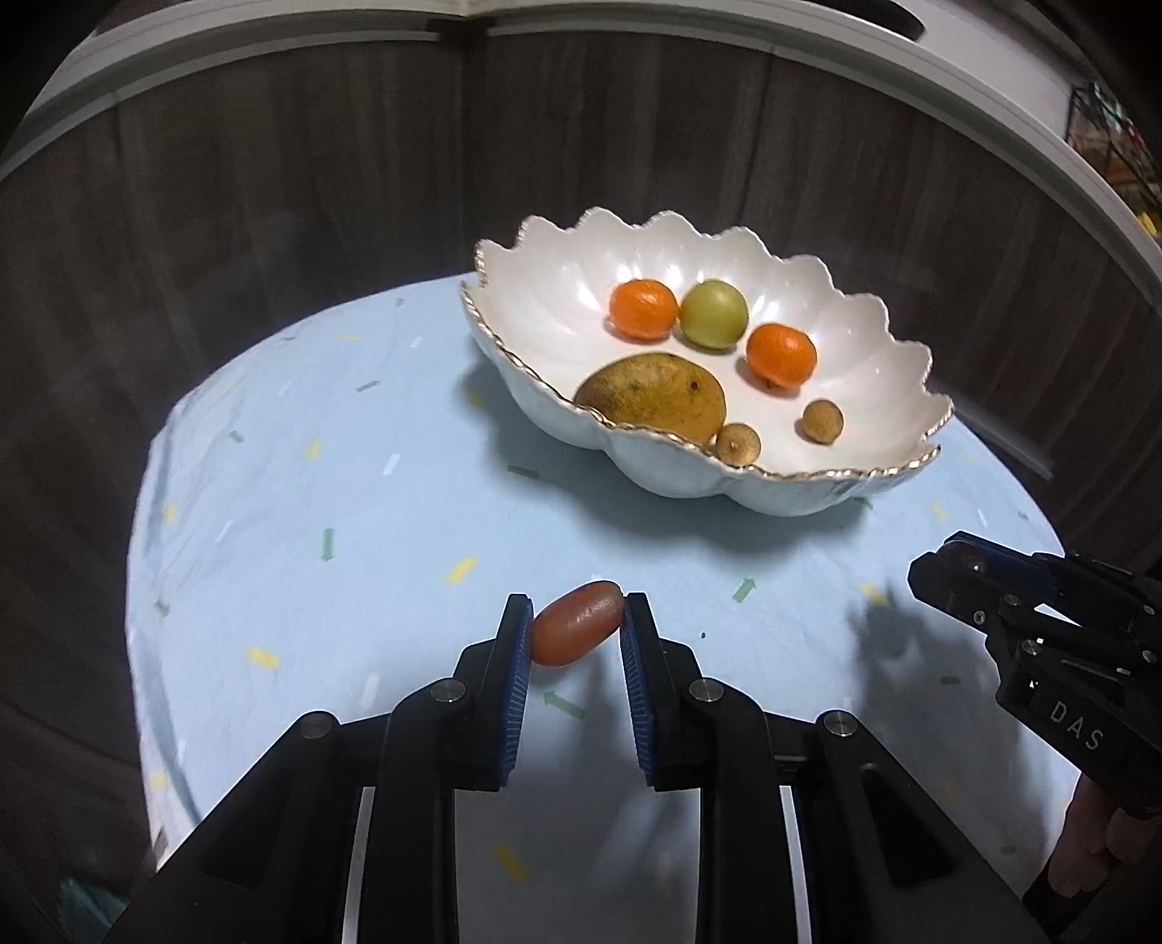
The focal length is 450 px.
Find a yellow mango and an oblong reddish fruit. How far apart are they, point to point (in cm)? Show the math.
Yellow mango: pixel (653, 396), depth: about 17.4 cm
Oblong reddish fruit: pixel (577, 633), depth: about 11.2 cm
Difference in the image plane: about 8.2 cm
Depth difference = 17.4 - 11.2 = 6.2 cm
Total distance = sqrt(difference in the image plane^2 + depth difference^2) = sqrt(8.2^2 + 6.2^2) = 10.3 cm
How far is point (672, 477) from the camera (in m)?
0.150
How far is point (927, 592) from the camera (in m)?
0.126
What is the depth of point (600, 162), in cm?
42.6
